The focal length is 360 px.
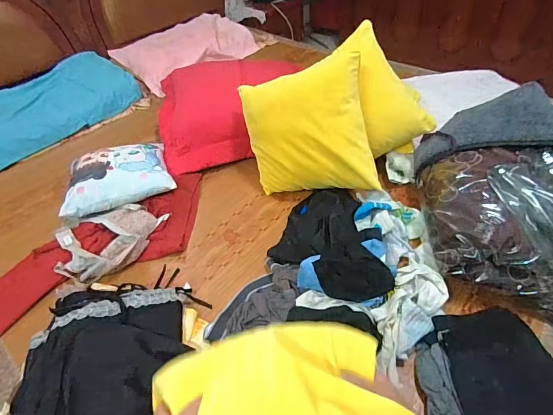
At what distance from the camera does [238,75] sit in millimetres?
1160

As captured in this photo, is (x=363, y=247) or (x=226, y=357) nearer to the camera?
(x=226, y=357)

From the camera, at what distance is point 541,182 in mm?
721

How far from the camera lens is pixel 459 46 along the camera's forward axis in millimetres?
2179

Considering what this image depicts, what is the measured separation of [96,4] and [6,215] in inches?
43.51

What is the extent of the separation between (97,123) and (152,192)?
573 mm

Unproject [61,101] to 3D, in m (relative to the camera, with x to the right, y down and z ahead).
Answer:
(-0.806, -0.399, 1.294)

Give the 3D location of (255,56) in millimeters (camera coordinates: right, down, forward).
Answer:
(-111, -799, 1840)

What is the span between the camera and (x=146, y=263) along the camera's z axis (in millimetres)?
878

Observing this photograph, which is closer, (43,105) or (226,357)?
(226,357)

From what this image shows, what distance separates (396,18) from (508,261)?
6.993ft

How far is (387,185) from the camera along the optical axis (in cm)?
101.8

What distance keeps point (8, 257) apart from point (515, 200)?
3.943 feet

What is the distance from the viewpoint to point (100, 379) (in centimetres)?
62.2

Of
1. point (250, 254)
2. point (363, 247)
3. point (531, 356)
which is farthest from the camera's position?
point (250, 254)

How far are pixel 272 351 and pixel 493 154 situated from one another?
2.140 feet

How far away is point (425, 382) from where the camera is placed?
658mm

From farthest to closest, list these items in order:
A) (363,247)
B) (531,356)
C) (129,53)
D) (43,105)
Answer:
(129,53) → (43,105) → (363,247) → (531,356)

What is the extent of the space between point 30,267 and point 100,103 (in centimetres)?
73.9

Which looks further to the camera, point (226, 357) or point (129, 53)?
point (129, 53)

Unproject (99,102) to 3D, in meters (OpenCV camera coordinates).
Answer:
(-0.686, -0.407, 1.340)

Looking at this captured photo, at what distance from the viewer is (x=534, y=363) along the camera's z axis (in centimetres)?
63.8

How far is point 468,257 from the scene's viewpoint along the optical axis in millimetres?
718
